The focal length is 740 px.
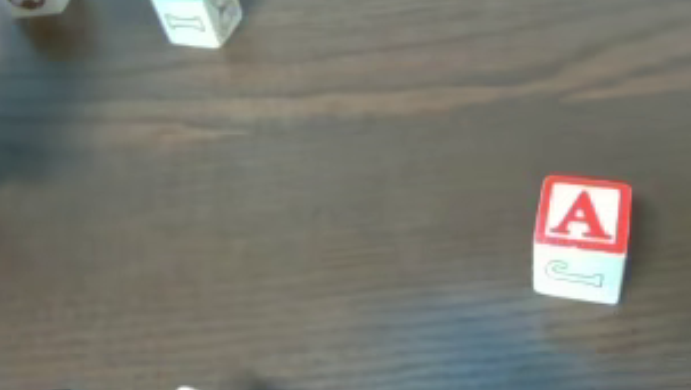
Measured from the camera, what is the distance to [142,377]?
10.46 inches

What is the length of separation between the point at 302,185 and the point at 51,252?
0.102m

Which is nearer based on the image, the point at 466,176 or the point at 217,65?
the point at 466,176

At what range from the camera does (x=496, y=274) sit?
0.860 ft

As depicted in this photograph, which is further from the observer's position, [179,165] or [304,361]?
[179,165]

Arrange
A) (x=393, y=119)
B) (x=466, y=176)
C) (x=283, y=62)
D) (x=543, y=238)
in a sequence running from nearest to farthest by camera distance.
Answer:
(x=543, y=238) → (x=466, y=176) → (x=393, y=119) → (x=283, y=62)

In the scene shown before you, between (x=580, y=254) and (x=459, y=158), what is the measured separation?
83 millimetres

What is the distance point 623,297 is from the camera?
0.246 m

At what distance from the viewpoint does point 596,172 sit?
0.926ft

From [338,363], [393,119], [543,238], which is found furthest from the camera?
[393,119]

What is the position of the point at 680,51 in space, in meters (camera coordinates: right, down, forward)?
(0.152, -0.065, 0.316)

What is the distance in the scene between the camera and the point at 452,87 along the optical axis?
0.329m

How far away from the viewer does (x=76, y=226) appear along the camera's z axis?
31.7 cm

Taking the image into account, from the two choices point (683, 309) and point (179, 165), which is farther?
point (179, 165)

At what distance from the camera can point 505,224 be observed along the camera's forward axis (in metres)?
0.275

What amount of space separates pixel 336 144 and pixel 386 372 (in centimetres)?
10.9

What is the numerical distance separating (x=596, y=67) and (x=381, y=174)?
0.361 ft

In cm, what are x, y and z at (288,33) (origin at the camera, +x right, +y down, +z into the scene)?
(-2.7, -8.1, 37.7)

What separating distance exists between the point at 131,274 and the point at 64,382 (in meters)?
0.045

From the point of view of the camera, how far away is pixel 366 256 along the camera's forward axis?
10.98 inches

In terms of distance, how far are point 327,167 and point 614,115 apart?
0.123 metres

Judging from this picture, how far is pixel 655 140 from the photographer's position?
287 mm

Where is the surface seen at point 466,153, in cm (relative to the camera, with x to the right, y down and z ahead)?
(5.1, -1.7, 30.2)
